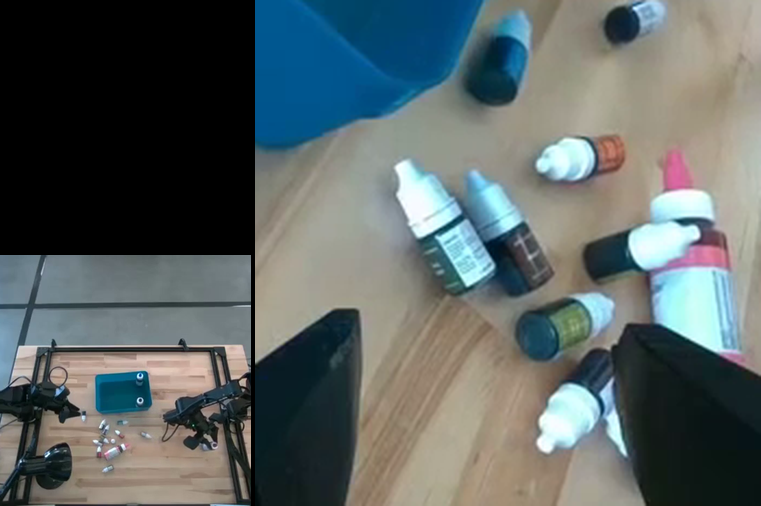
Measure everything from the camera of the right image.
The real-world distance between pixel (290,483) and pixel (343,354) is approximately 0.9 inches.
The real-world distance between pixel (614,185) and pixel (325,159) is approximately 6.2 inches.
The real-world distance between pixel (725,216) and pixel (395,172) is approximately 9.0 inches.
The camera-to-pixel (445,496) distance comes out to 9.1 inches.
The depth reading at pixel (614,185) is 13.6 inches.
